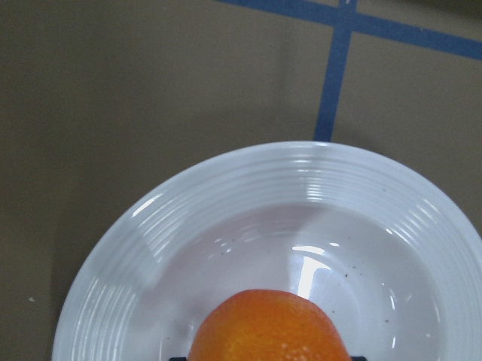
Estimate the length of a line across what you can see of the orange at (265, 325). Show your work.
Actual size ≈ 5.6 cm
Edge pixels: (201, 325), (333, 325)
Apparent size = 333 − 201 = 132 px
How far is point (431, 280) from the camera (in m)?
0.172
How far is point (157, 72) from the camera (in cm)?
17.4
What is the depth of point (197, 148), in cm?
18.0
